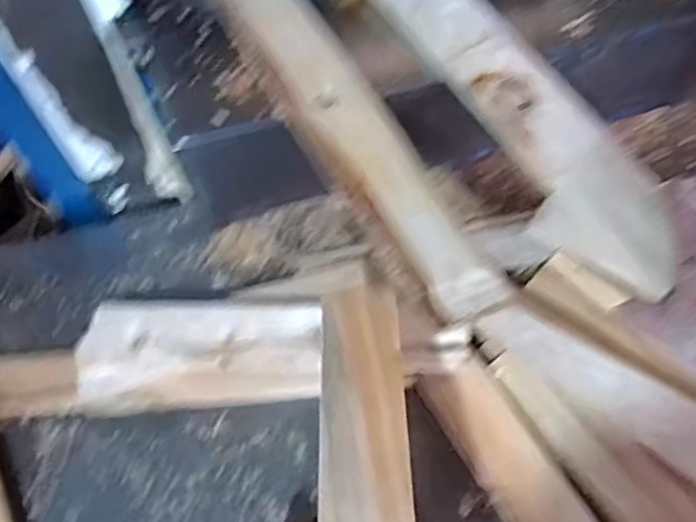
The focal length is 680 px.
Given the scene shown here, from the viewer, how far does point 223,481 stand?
695mm

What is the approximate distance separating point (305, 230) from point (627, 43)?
413mm

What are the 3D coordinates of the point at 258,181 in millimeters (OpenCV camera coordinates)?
(-86, -77, 665)

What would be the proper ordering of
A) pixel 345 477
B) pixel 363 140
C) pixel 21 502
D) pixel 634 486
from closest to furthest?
pixel 345 477
pixel 363 140
pixel 634 486
pixel 21 502

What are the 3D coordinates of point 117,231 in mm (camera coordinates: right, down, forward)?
(-290, -36, 874)

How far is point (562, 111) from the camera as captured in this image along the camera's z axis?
0.566m

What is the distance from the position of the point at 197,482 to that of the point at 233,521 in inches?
2.26

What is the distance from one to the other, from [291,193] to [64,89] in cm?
25.9

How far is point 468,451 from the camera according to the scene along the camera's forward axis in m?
0.660

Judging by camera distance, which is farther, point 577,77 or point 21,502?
point 21,502

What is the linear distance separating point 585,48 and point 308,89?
259mm

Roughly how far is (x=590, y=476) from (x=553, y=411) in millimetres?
71

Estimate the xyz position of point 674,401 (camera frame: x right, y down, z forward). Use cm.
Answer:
(31.4, 13.6, 63.1)

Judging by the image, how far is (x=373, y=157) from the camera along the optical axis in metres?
0.544

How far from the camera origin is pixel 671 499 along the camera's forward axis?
59.2 centimetres

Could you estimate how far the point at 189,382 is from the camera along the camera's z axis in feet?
2.267

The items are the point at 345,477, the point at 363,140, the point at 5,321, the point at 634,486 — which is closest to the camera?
the point at 345,477

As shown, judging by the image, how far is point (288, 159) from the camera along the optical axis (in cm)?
64.9

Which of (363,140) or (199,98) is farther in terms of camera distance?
(199,98)

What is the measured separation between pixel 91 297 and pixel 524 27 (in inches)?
22.23

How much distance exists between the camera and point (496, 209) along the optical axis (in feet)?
2.832

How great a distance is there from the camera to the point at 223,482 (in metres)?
0.694

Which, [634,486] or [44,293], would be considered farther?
[44,293]
